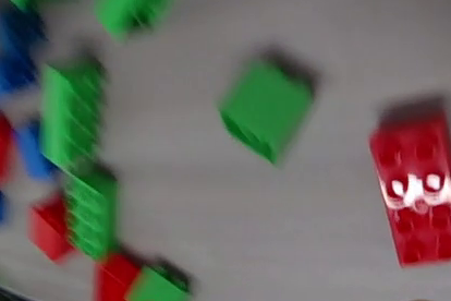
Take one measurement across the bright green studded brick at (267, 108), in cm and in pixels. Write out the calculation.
Real size ≈ 3.3 cm
Edges: (233, 87), (298, 128)
Size in the image = √((298 - 233)² + (128 - 87)²) = 77 px
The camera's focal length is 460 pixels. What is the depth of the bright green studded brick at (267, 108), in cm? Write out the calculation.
Depth = focal length · real size / size in the image = 460 · 3.3 / 77 = 19.7 cm
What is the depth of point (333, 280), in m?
0.23
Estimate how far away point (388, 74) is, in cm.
19.5
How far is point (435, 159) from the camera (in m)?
0.17
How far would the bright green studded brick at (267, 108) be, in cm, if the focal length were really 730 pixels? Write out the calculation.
Depth = focal length · real size / size in the image = 730 · 3.3 / 77 = 31.3 cm
